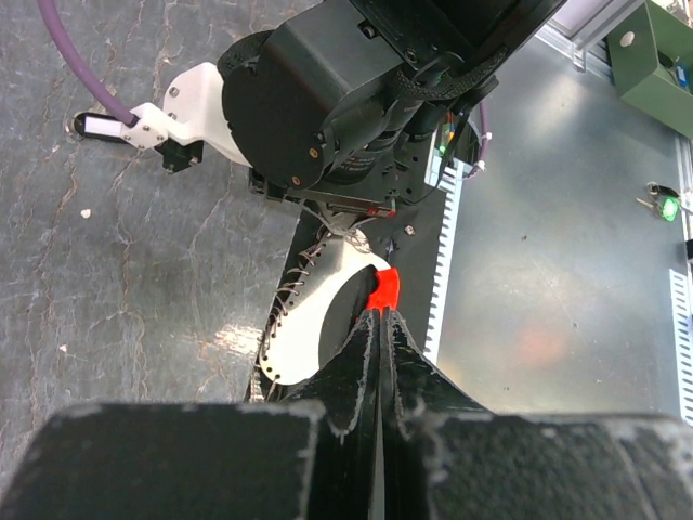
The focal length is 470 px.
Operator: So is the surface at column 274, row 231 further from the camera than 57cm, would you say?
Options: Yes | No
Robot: No
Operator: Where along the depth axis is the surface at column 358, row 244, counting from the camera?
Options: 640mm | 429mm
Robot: 429mm
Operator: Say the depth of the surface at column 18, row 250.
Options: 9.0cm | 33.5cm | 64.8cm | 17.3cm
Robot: 33.5cm
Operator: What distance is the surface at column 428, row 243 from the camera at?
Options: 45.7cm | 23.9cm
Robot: 45.7cm
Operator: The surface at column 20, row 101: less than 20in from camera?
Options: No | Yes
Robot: Yes
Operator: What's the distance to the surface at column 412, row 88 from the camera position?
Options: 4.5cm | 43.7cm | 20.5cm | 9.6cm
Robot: 20.5cm
